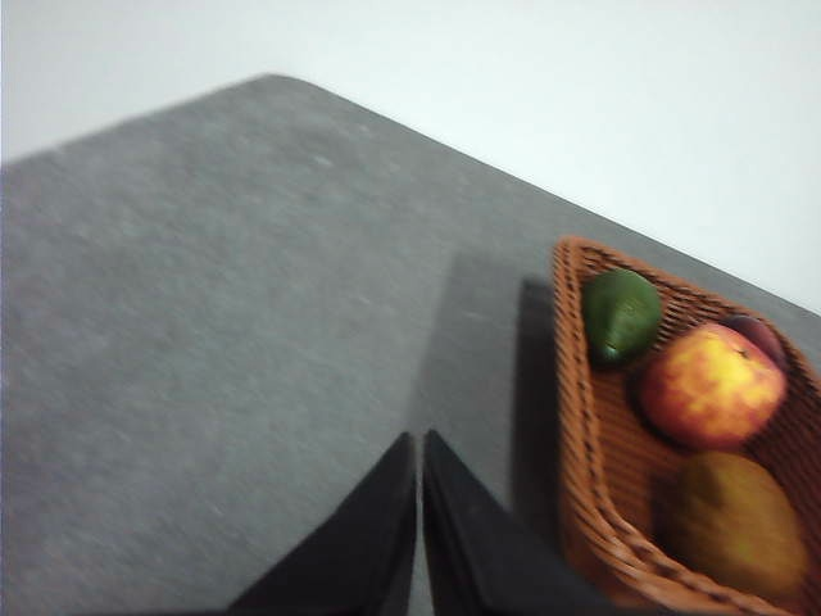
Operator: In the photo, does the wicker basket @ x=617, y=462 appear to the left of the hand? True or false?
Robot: false
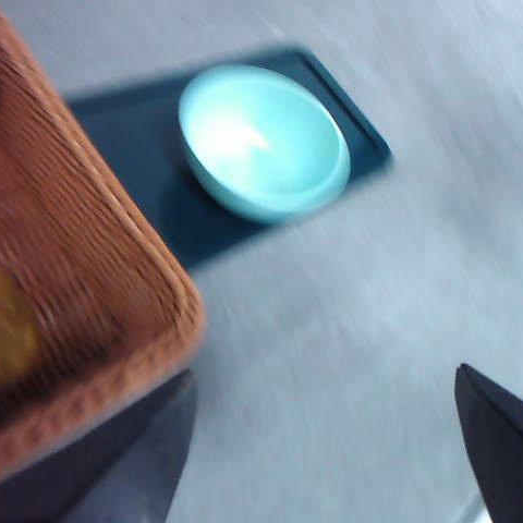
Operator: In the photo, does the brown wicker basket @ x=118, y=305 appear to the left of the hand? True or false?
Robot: true
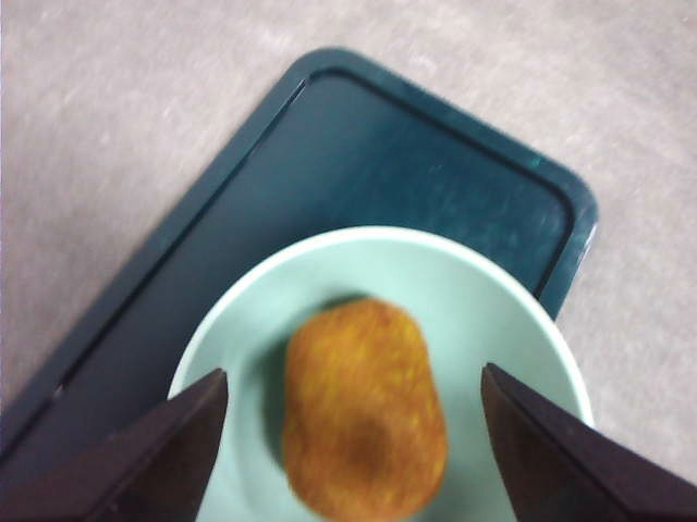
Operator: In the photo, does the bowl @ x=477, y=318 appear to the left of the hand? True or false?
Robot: false
